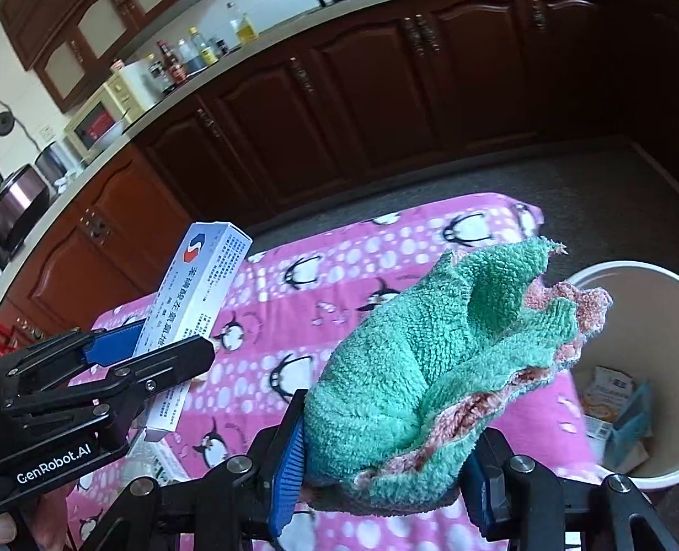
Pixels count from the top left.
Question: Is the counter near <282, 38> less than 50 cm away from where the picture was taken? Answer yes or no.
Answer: no

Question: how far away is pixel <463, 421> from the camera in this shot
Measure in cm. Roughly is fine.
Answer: ~7 cm

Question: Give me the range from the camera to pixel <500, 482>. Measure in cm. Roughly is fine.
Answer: ~6 cm

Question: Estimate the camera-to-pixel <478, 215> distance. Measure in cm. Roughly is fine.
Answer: ~34 cm

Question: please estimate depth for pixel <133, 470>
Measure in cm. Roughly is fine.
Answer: ~24 cm

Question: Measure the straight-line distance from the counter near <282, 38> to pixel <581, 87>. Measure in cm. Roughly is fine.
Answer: ~109 cm

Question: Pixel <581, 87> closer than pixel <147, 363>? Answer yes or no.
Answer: no

